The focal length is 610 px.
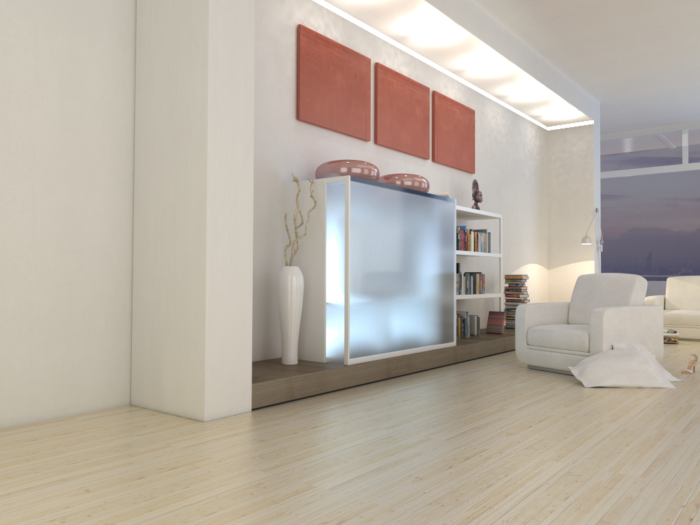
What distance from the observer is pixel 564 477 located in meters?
2.45

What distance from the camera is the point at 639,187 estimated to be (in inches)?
622

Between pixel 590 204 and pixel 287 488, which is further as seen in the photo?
pixel 590 204

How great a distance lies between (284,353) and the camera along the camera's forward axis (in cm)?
444

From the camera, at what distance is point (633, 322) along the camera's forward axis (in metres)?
4.97

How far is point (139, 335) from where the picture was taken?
3751 mm

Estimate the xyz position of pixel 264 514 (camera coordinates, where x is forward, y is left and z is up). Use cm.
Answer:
(205, 29, -85)

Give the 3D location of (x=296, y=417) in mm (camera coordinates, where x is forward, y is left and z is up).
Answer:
(3482, 308, -889)

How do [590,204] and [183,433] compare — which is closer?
[183,433]

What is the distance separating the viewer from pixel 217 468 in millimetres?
2542

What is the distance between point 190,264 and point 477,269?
16.0 feet

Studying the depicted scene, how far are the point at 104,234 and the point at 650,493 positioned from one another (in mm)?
3143

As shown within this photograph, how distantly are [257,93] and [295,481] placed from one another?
319 centimetres

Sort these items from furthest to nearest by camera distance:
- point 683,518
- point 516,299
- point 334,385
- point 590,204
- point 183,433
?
point 590,204
point 516,299
point 334,385
point 183,433
point 683,518

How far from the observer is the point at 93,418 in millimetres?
3426

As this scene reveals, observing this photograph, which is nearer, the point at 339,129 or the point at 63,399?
the point at 63,399

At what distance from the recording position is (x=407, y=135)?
6304 millimetres

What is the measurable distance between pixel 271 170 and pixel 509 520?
134 inches

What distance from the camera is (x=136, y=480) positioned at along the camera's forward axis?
2383 millimetres

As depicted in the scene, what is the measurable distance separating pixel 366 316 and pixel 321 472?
2.18 meters

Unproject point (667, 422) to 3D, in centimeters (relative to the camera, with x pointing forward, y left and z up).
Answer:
(341, -179, -90)

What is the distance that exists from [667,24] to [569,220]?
344 cm

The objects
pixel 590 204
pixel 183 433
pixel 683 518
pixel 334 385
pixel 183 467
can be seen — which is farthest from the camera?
pixel 590 204
